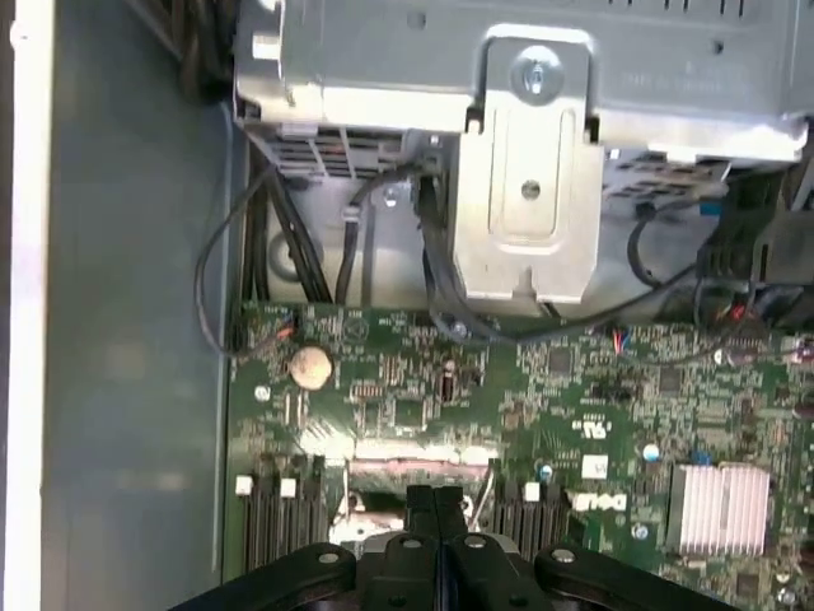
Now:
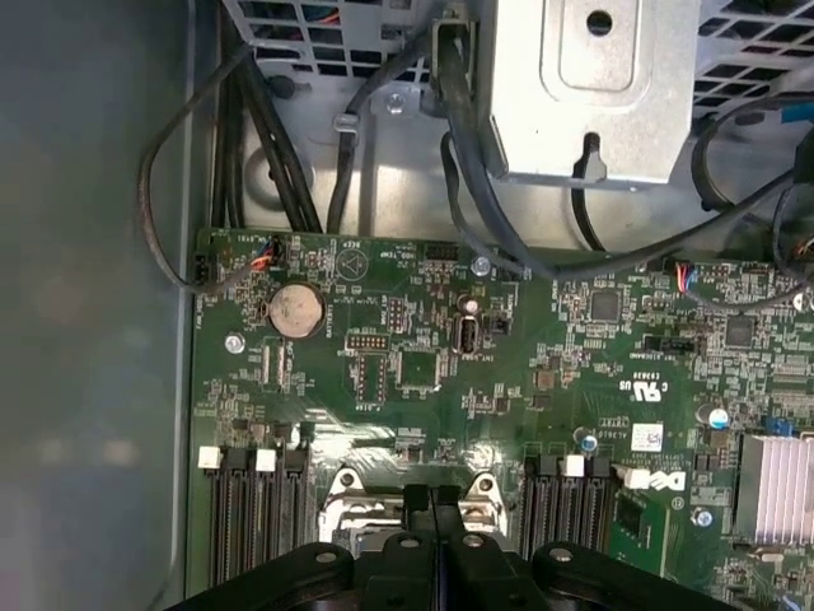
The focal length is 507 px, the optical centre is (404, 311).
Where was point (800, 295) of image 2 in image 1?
[719, 352]
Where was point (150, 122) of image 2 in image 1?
[202, 234]
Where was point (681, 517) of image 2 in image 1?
[622, 531]
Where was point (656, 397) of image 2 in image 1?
[602, 435]
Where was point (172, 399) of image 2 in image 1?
[213, 438]
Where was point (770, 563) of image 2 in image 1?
[696, 568]
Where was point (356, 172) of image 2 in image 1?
[359, 251]
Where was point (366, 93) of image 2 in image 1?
[367, 191]
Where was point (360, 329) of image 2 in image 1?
[362, 381]
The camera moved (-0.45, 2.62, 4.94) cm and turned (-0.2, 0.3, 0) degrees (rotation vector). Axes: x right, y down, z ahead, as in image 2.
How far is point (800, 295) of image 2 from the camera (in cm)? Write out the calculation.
In image 1: (719, 352)
Lens distortion: small
Without the rotation = (719, 352) rotated by (0.2, -0.3, 0) degrees = (715, 350)
Shift in x = 715 - 800 = -85 px
Pixels from centre = 715 - 404 = 311 px
Depth = (focal length * move right - pixels from centre * move ahead) / shift = (507 * (-0.45) - 311 * 4.94) / (-85) = (-228.15 - 1536.34) / (-85) = -1764.49 / (-85) = 20.8 cm
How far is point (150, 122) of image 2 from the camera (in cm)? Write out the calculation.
In image 1: (202, 234)
Lens distortion: small
Without the rotation = (202, 234) rotated by (0.2, -0.3, 0) degrees = (199, 232)
Shift in y = 232 - 122 = 110 px
Pixels from centre = 232 - 311 = -79 px
Depth = (focal length * move down - pixels from centre * move ahead) / shift = (507 * 2.62 - (-79) * 4.94) / 110 = (1328.34 - (-390.26)) / 110 = 1718.6 / 110 = 15.6 cm
